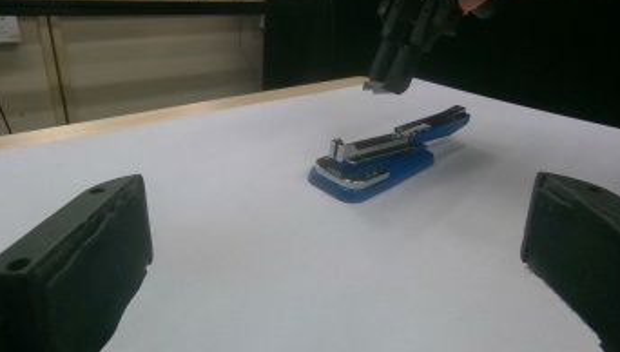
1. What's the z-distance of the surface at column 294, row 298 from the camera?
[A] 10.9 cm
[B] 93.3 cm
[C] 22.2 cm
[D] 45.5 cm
[C]
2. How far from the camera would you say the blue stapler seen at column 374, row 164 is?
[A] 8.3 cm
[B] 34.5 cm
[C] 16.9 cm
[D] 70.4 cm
[B]
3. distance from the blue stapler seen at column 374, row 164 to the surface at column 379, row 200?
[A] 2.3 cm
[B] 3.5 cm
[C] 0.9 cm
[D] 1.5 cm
[B]
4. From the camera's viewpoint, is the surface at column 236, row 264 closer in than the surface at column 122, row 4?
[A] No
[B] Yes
[B]
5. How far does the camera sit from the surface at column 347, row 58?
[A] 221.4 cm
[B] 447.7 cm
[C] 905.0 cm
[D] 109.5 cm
[D]
